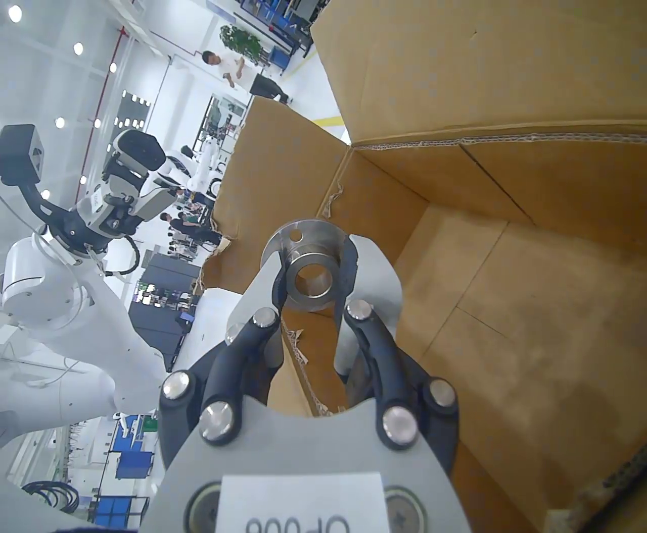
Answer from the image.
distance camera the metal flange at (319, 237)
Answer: Somewhere near 133 millimeters.
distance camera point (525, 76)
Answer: Somewhere near 101 millimeters.
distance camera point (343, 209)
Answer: Somewhere near 312 millimeters.
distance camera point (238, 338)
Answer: Somewhere near 80 millimeters.
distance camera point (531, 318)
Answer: Somewhere near 210 millimeters.
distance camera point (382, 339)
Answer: Somewhere near 78 millimeters.
